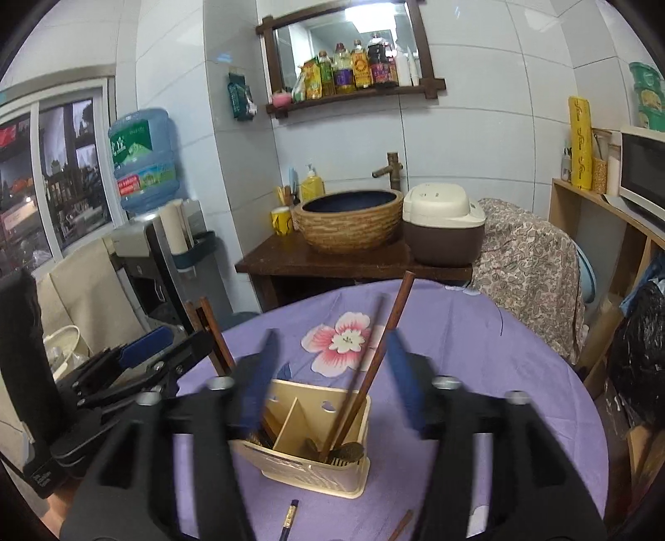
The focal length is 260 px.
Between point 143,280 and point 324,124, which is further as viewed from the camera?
point 324,124

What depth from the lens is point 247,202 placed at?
94.8 centimetres

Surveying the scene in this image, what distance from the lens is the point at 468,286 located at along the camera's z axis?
64.1 cm

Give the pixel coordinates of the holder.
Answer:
(315, 453)

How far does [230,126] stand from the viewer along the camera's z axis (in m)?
0.80

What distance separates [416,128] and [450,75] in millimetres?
290

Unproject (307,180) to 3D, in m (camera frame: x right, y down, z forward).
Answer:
(-0.110, -0.383, 1.069)

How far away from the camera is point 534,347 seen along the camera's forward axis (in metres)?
0.33

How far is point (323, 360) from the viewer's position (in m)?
0.42

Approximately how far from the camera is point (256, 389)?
0.242ft

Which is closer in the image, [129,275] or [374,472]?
[374,472]

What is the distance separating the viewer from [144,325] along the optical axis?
0.93 meters

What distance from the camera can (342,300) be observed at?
54.7 cm

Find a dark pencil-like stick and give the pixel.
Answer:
(288, 519)

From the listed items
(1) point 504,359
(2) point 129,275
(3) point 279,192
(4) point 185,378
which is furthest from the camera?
(3) point 279,192

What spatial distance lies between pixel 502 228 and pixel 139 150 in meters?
1.20

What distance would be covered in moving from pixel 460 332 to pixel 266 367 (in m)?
0.42

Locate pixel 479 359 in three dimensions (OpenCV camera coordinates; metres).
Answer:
(0.241, 0.149, 0.352)

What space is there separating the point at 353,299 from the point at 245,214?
0.62 meters
